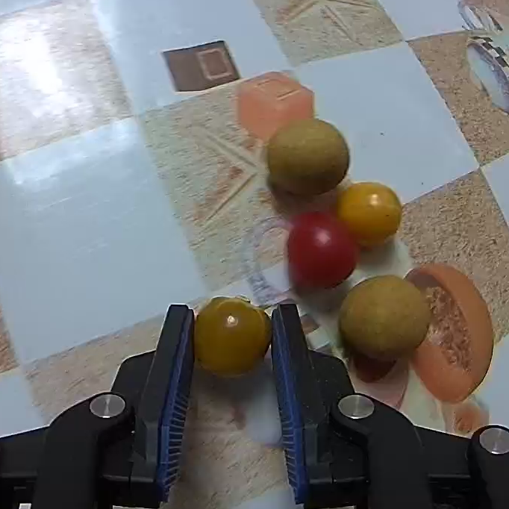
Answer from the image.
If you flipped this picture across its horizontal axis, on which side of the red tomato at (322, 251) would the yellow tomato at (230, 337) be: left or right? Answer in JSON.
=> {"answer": "left"}
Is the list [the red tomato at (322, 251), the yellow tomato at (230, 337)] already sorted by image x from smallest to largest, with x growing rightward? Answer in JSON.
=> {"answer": "no"}
